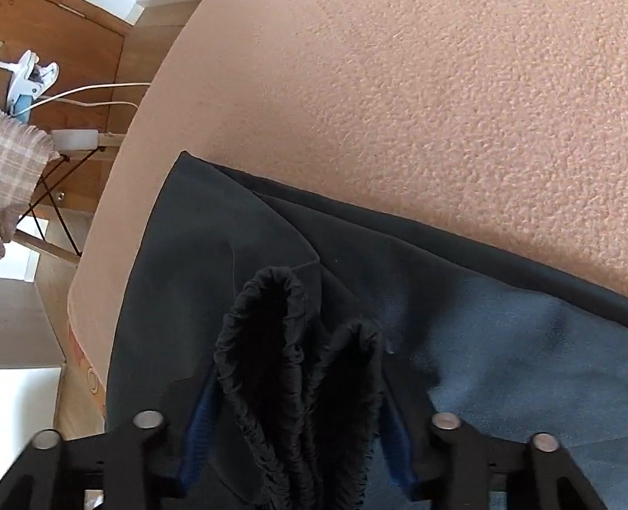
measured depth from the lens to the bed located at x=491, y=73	0.123 m
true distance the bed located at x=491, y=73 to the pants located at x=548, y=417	0.134 m
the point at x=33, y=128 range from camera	0.380 m
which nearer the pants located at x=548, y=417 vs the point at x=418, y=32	the pants located at x=548, y=417
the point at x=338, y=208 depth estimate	0.140 m
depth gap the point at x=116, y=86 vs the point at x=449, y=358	0.921 m
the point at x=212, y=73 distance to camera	0.209 m
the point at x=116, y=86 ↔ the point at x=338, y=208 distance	1.287 m
